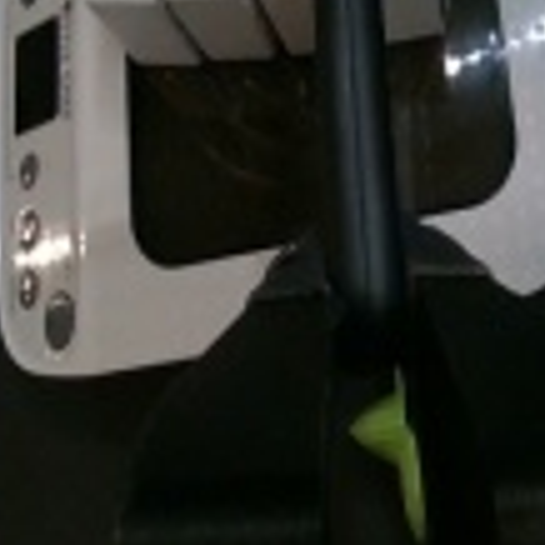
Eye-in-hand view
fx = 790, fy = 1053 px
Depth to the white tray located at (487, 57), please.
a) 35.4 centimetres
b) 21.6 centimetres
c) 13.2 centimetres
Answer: b)
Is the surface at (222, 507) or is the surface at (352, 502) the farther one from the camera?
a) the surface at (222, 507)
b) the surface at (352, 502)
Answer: b)
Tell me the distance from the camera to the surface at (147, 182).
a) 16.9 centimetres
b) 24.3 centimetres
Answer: b)
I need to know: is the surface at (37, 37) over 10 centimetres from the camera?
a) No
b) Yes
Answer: b)
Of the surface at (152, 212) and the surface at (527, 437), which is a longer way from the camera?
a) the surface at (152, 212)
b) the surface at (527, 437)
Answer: a)
